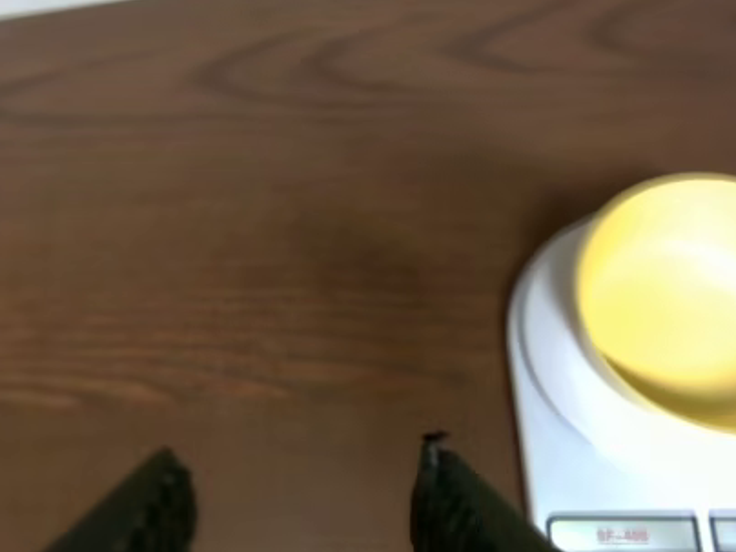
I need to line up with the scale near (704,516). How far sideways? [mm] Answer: About 187mm right, I think.
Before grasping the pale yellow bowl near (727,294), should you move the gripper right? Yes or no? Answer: yes
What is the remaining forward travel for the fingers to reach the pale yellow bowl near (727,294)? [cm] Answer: The pale yellow bowl near (727,294) is 18.7cm ahead.
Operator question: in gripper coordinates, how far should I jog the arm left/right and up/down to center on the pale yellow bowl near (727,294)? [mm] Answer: Move the gripper 209mm right and 63mm down.
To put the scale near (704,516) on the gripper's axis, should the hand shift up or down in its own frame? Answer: It's down in the gripper's frame.
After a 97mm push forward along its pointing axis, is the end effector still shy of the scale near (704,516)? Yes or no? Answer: yes
